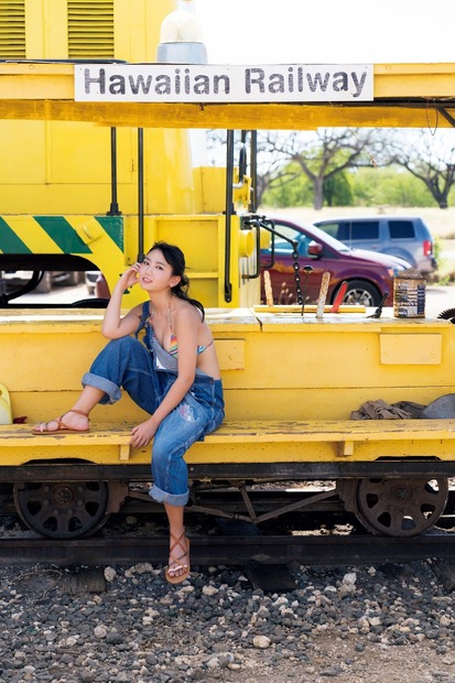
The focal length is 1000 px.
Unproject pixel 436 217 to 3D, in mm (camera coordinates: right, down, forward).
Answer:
(9007, -5333, 43219)

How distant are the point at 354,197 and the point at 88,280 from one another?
1253 inches

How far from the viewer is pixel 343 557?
203 inches

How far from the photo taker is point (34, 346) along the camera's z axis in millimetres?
5203

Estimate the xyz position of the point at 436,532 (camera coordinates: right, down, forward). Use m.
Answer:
(1.17, 1.07, 5.62)

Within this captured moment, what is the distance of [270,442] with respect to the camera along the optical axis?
4.99 meters

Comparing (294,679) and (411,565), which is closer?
(294,679)

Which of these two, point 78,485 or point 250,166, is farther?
point 250,166

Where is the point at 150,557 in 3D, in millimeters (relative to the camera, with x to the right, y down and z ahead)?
(-396, 1112, 5160)

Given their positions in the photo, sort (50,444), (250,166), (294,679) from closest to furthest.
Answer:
(294,679)
(50,444)
(250,166)

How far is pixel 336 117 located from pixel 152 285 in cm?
136

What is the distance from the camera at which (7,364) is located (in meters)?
5.23

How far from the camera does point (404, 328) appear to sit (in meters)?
5.25

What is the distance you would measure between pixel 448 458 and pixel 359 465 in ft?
1.51

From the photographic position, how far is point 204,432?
480cm

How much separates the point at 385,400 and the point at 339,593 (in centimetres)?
106

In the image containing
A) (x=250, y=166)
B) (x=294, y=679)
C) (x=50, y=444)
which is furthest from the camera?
(x=250, y=166)

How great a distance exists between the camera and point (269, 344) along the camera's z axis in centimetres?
522

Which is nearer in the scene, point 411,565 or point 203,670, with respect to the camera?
point 203,670

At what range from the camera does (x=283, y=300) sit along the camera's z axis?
15688 mm

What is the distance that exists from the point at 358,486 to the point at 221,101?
2.12m

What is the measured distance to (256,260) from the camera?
313 inches

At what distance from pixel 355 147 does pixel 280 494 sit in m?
39.2
